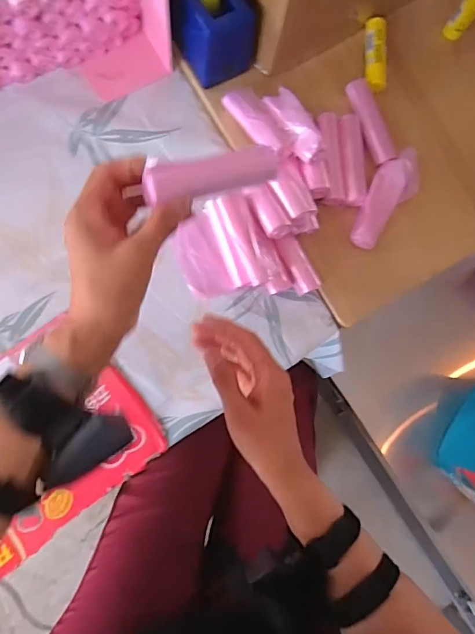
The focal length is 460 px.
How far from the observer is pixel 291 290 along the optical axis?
59.2 centimetres

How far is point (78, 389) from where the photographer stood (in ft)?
1.107

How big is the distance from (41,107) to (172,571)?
602mm

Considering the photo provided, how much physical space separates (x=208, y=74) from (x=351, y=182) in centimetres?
23.2

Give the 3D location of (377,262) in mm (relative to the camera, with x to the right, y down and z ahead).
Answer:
(187, -73, 611)

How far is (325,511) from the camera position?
0.389 meters

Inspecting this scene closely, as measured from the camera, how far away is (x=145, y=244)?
0.336m

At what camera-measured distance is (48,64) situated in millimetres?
592

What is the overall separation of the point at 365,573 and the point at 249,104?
0.539 meters

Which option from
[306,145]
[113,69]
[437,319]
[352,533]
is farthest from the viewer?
[437,319]

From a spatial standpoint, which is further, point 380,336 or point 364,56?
point 380,336

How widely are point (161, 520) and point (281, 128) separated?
50.1cm

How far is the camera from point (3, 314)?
557mm

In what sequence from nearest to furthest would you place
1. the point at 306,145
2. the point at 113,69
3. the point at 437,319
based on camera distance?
the point at 306,145 < the point at 113,69 < the point at 437,319

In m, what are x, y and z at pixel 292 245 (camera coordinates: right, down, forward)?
(0.069, -0.091, 0.579)

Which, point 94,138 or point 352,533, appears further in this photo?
point 94,138

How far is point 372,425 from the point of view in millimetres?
794

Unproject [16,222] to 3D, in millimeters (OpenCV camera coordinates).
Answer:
(-277, -118, 575)

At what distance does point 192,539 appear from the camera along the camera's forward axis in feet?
1.806

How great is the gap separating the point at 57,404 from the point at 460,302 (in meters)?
0.629

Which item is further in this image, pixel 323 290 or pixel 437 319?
pixel 437 319

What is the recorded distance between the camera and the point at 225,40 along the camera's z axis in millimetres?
548

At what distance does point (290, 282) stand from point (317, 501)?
273 millimetres
